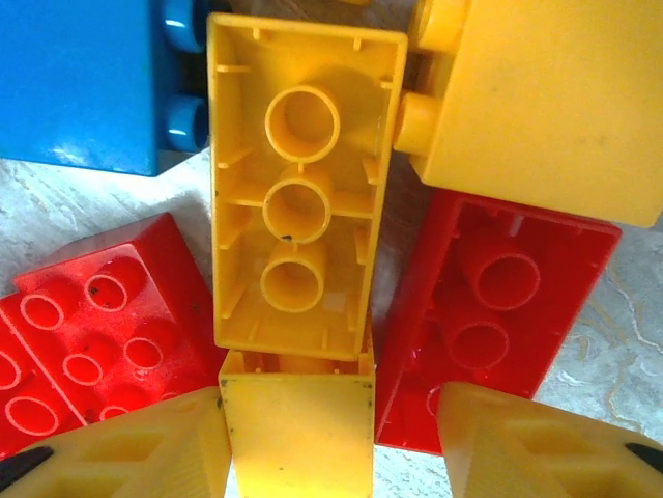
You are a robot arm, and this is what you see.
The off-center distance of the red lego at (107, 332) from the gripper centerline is 5.3 centimeters to the left.
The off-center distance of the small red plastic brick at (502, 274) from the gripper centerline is 3.4 centimeters to the right.
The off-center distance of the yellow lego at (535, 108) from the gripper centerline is 2.8 centimeters to the right.
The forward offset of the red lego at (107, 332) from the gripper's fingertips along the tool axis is 0.7 centimeters.
